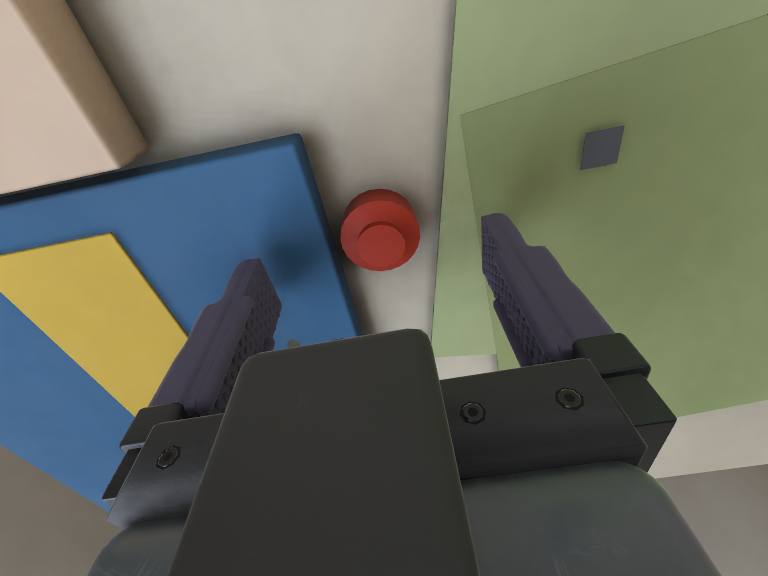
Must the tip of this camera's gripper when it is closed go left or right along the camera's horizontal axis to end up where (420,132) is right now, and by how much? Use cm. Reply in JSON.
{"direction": "right", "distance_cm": 2.0}

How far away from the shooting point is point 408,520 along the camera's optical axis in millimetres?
35

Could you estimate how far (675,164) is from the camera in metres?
0.162

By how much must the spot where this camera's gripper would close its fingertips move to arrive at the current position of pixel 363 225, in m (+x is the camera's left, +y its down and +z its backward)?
(0.005, -0.017, -0.002)

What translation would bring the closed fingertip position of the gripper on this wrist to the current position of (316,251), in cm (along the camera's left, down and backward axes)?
(2.7, -0.6, -0.9)

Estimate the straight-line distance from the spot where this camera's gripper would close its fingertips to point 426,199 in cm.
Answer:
4.4

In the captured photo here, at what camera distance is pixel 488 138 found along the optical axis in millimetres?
152

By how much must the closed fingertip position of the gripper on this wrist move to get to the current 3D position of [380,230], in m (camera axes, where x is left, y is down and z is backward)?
(-0.003, -0.015, 0.001)

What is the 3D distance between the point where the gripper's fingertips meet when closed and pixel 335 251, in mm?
31

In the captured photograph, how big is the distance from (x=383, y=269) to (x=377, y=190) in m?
0.039

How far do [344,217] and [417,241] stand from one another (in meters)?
0.037

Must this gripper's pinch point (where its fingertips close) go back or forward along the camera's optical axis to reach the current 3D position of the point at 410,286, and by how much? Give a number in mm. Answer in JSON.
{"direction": "forward", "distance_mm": 46}

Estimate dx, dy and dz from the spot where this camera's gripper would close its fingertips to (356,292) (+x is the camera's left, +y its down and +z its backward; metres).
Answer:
(0.012, 0.013, -0.047)

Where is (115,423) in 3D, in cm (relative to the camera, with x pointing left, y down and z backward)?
(18.2, 9.2, -24.0)

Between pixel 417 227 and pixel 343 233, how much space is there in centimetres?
3.5

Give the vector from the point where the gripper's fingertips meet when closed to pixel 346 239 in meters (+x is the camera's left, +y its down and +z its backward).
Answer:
(0.013, -0.012, -0.009)

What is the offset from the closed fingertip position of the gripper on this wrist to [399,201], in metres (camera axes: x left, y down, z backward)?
(-0.011, -0.029, -0.004)

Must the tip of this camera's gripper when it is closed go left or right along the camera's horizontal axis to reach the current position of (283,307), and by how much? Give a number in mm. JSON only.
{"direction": "left", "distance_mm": 49}

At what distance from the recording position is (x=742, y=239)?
0.620ft

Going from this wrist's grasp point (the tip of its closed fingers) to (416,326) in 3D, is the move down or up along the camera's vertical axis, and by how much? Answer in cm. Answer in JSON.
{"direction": "down", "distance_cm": 3.5}
